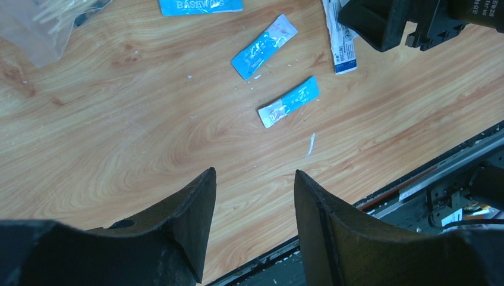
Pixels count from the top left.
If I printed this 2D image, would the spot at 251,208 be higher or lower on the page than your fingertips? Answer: lower
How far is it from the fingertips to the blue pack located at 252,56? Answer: 15.6 cm
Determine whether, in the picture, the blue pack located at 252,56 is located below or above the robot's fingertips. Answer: above
